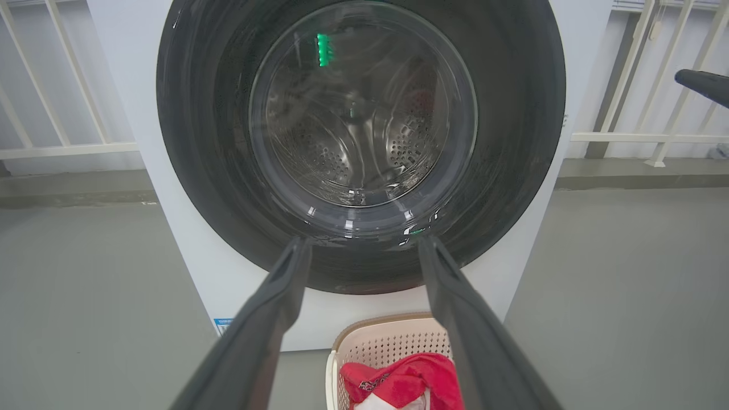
Q1. Calculate the distance from point (490,53) to point (154,259). Use m.
A1. approximately 0.960 m

Q2. Which is more close to camera, point (353,17) or point (154,259)?
A2. point (353,17)

Q3. So how far is point (614,240) from point (140,374) (m)?
A3. approximately 1.521 m

